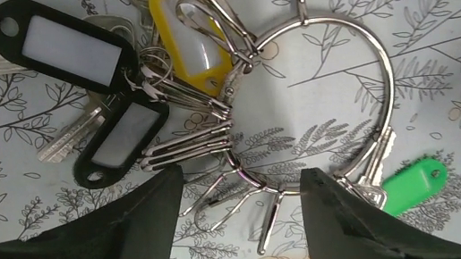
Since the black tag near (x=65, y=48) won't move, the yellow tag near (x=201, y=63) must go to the left in the image to meet it.
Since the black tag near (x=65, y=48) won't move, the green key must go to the left in the image to meet it.
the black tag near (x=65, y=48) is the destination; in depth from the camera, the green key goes closer
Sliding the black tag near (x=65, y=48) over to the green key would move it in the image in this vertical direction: down.
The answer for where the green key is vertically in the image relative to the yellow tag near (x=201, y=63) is down.
